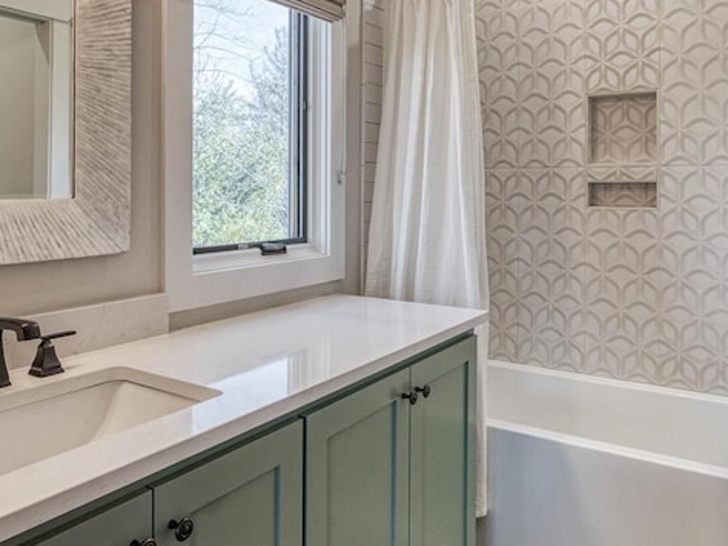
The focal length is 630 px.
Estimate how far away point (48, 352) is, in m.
1.203
